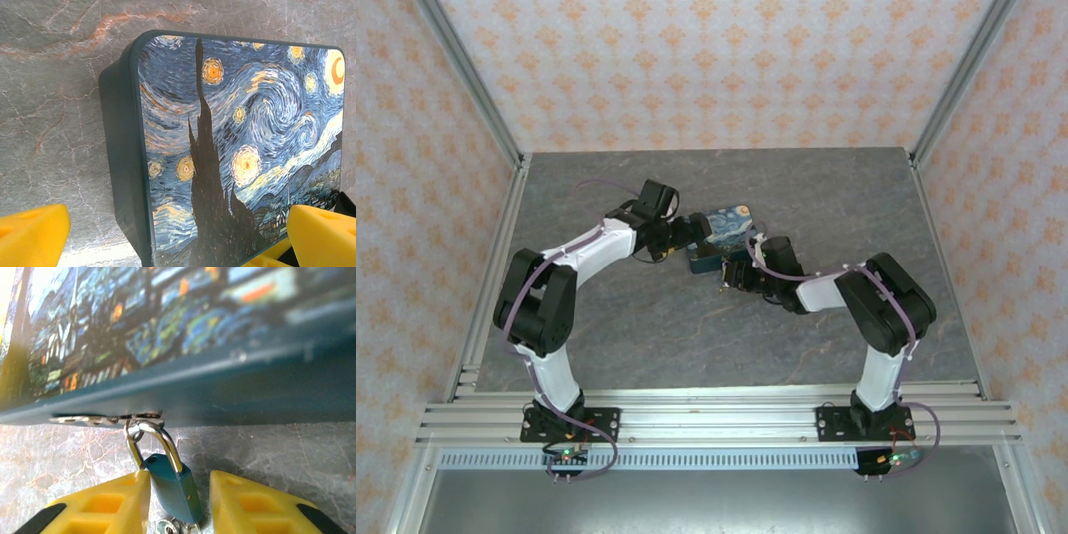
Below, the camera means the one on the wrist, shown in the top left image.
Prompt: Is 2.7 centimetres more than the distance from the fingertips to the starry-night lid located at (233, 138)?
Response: No

